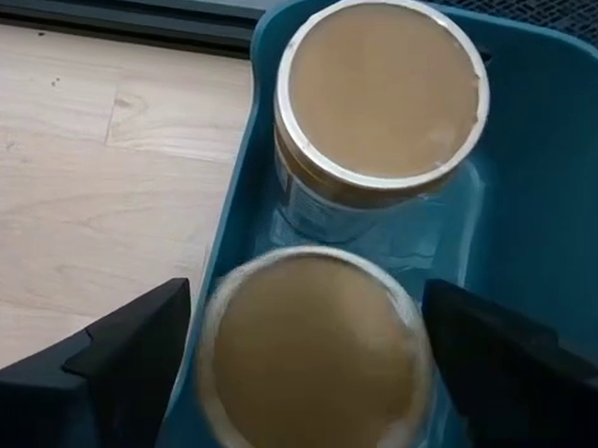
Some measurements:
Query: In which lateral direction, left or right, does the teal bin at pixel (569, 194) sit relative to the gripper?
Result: right
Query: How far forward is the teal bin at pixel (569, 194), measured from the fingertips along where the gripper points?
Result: 6.6 cm
